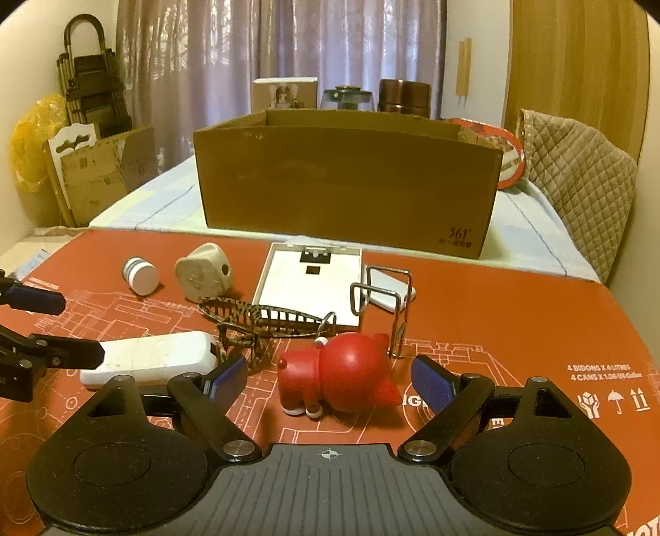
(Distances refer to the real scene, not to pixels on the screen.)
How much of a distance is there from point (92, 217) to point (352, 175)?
50.68 inches

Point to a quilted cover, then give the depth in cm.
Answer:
[578,165], 51.8 cm

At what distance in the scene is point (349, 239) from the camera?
341 millimetres

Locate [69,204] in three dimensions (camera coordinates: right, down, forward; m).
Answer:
(-1.176, -0.366, 0.990)

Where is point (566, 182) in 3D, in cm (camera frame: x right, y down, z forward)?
(56.5, -24.5, 54.3)

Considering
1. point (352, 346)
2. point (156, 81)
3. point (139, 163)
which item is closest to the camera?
point (352, 346)

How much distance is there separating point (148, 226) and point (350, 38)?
133.1 centimetres

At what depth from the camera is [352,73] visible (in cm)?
120.1

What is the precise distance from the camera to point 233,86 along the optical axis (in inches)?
51.32

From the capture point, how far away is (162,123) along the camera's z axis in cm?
143.7

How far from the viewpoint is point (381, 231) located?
0.33 meters

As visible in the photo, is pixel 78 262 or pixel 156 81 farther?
pixel 156 81

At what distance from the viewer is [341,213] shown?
32.3 cm

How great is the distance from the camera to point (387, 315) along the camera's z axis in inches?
9.77

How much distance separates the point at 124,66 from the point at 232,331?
6.968ft

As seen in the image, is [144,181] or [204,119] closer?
[144,181]

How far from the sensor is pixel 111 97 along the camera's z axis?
1302 millimetres

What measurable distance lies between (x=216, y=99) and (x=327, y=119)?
130.0cm
